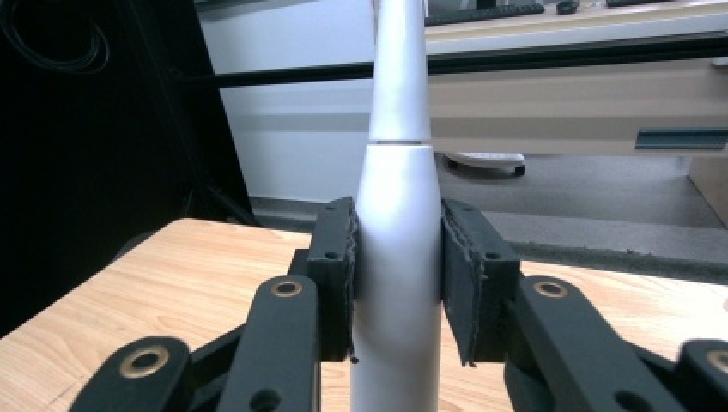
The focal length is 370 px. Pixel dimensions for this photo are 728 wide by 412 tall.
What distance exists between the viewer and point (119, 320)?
41.3 centimetres

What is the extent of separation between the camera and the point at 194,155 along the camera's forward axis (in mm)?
1433

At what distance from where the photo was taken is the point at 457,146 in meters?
1.353

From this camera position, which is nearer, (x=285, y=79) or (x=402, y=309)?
(x=402, y=309)

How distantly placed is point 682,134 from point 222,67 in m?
1.580

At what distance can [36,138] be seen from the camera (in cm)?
105.8

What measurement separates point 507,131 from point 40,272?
4.960ft

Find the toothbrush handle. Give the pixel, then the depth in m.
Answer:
[397, 258], 0.092 m

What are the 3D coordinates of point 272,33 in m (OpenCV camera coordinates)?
(-0.331, -0.625, 1.349)

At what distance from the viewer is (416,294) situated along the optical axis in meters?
0.093

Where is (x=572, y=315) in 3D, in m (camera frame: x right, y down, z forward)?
(0.035, 0.018, 0.062)

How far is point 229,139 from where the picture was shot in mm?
1439

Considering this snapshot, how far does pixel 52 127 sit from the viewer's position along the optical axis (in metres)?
1.091

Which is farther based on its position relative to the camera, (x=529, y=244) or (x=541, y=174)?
(x=541, y=174)

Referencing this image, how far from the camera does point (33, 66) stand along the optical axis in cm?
104.2

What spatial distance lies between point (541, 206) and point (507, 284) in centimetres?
157.8

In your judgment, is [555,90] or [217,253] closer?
[217,253]

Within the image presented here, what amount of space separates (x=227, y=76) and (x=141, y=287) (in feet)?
3.185
